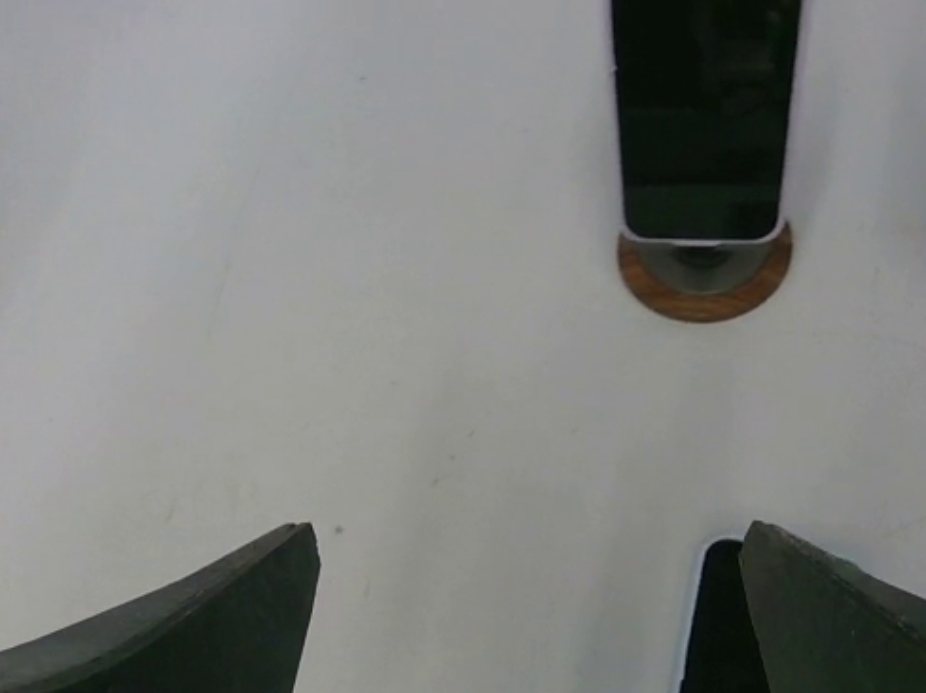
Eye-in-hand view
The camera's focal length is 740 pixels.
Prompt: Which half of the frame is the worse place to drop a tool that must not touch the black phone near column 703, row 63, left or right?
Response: Right.

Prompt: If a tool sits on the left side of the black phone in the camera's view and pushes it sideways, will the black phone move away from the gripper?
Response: Yes.

